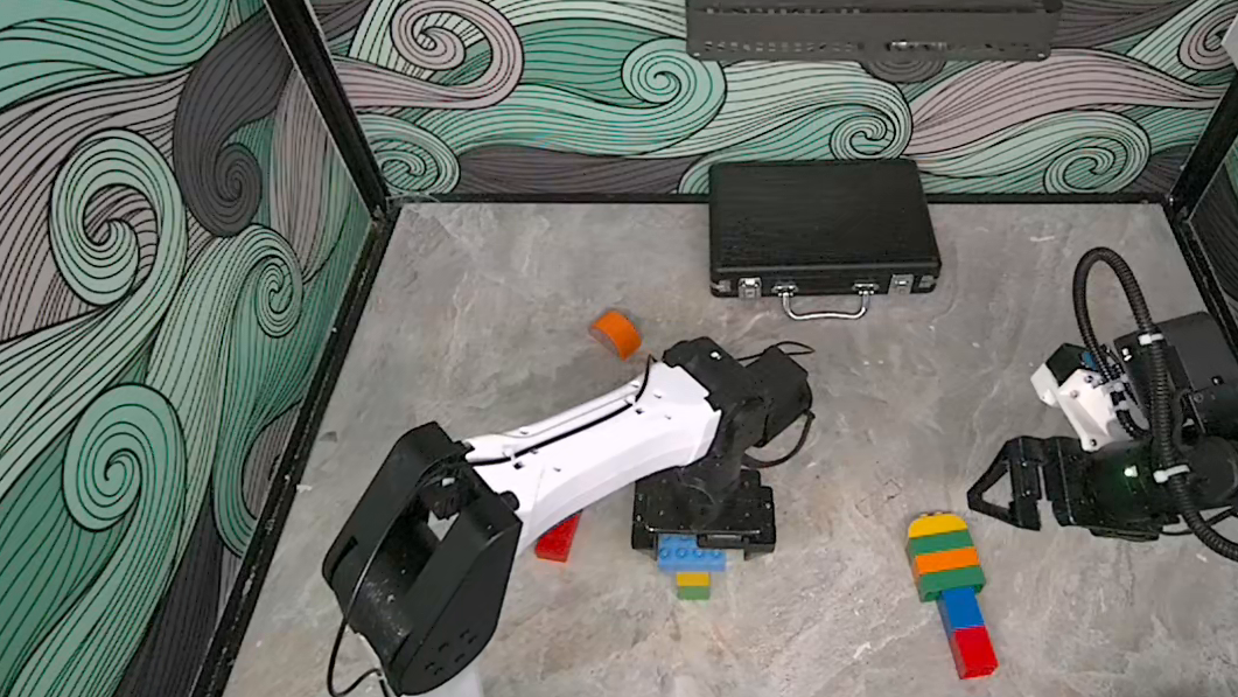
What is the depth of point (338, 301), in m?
1.181
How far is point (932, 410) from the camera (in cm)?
101.6
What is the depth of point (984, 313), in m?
1.110
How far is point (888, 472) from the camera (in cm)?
96.2
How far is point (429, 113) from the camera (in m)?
1.174
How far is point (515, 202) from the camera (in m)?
1.250
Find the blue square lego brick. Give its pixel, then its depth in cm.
(962, 611), 84.2 cm
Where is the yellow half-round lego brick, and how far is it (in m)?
(929, 522), 0.888 m
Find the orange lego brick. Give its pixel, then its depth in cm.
(927, 563), 87.3 cm
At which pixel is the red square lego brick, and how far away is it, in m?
(974, 655), 0.813 m
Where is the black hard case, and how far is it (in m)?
(823, 234), 1.227 m
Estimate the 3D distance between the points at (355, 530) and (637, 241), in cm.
74.0
